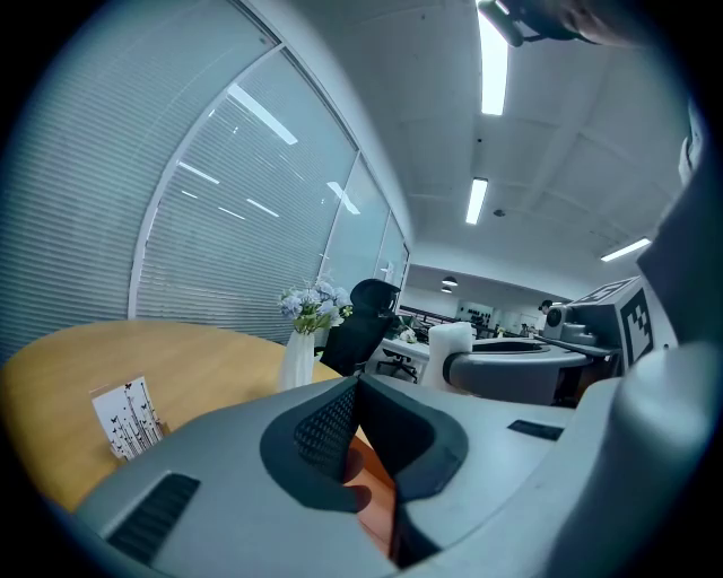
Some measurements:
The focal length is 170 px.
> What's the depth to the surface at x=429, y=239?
From the lens, the surface at x=429, y=239 is about 14.0 feet away.
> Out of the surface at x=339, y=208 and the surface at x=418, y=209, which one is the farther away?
Measured from the camera, the farther of the surface at x=339, y=208 and the surface at x=418, y=209 is the surface at x=418, y=209.
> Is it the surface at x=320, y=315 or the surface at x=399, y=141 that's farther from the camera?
Of the surface at x=320, y=315 and the surface at x=399, y=141, the one farther from the camera is the surface at x=399, y=141.
